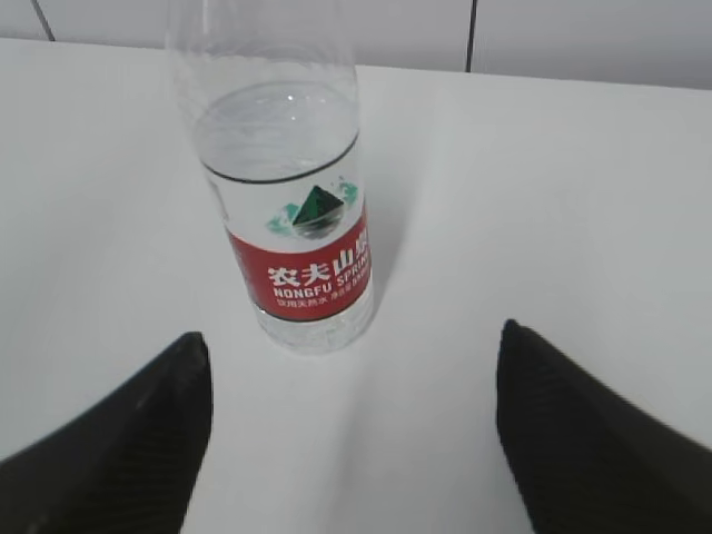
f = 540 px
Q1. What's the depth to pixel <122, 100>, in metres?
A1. 0.463 m

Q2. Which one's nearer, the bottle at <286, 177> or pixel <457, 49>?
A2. the bottle at <286, 177>

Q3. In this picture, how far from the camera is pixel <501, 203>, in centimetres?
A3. 34.6 cm

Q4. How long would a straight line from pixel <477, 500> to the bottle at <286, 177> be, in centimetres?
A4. 15.5 cm

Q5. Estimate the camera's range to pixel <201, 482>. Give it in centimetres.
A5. 24.3 cm

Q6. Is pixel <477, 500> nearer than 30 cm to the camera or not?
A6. yes

